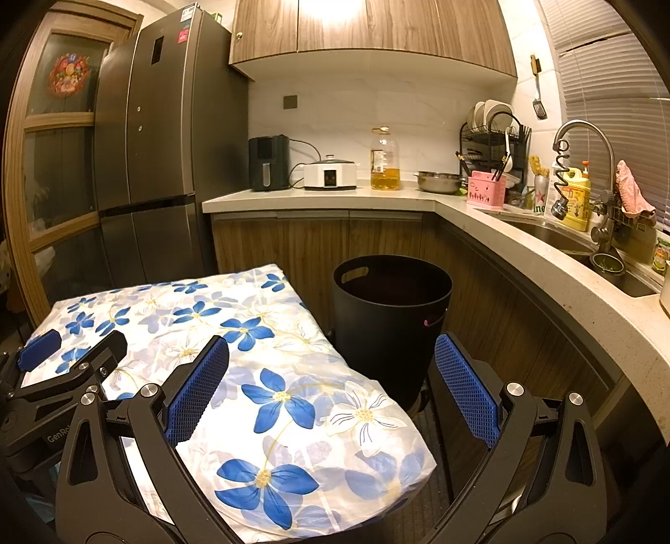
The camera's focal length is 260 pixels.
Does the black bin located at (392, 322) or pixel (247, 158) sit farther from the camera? pixel (247, 158)
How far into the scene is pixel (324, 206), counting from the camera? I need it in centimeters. 97.6
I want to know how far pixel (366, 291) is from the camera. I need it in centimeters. 58.3
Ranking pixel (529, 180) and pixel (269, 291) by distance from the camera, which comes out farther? pixel (529, 180)
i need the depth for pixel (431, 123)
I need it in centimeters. 128.6
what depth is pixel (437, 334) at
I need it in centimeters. 42.4
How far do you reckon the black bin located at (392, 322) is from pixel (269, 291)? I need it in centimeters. 32.2
